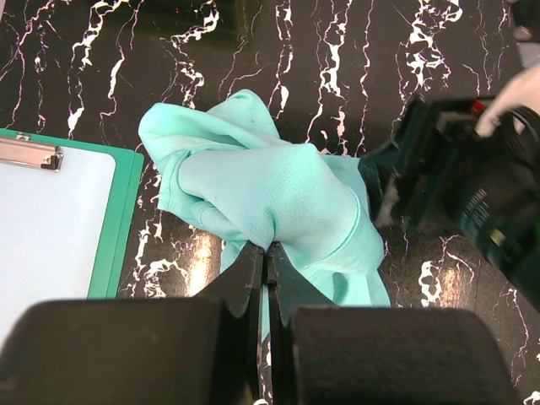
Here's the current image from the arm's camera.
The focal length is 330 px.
Tell me the distance from the viewpoint to pixel (116, 24). I need it in centimeters. -> ~38.4 centimetres
Does pixel (422, 256) lie beyond 50 centimetres of the camera? -> no
camera to pixel (271, 196) longer than camera to pixel (246, 69)? -> no
Depth estimate for pixel (68, 294), please. I need it in centimeters. -> ~35.1 centimetres
How far away does pixel (169, 110) sit from the point where this was shot (centimeters)? -> ~22.7 centimetres
From where this photo was taken, how far away is pixel (207, 72) (centimeters)? -> ~37.8 centimetres
From pixel (207, 72), how far is pixel (422, 256) (centimeters)? -> ~31.8 centimetres
